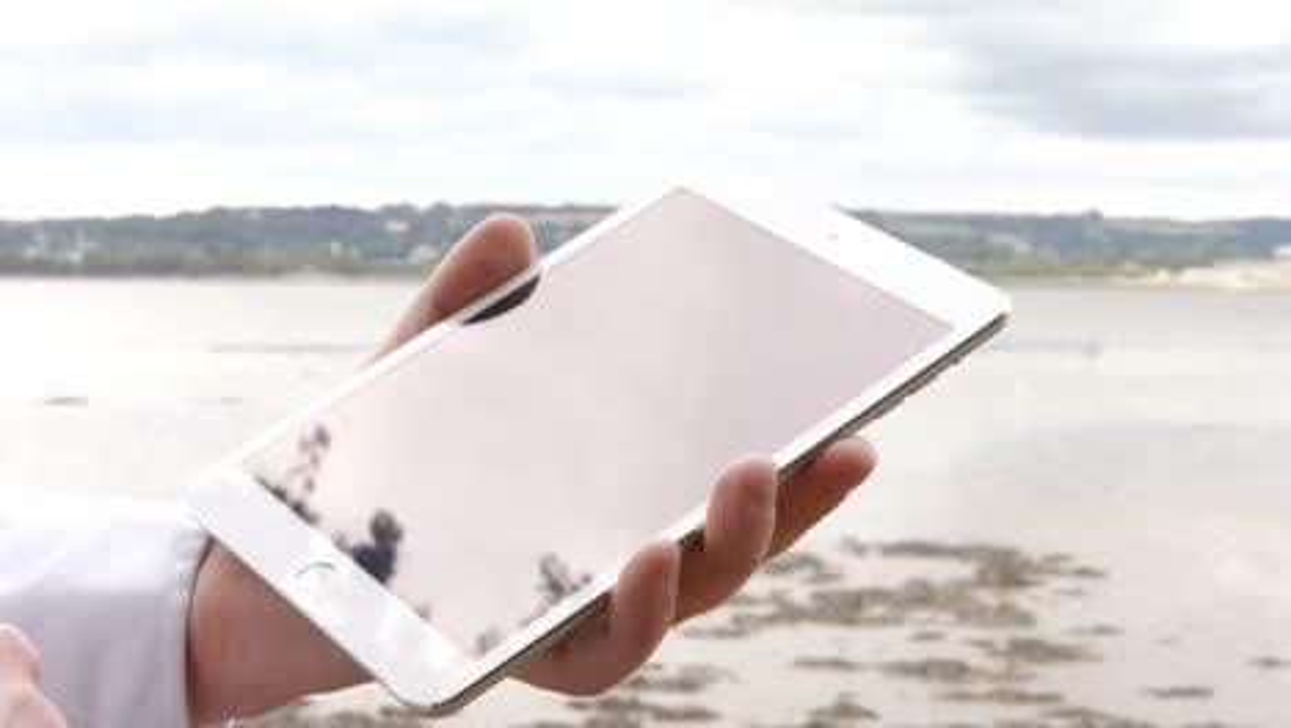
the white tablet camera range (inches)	28.7
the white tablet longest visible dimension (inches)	7.1
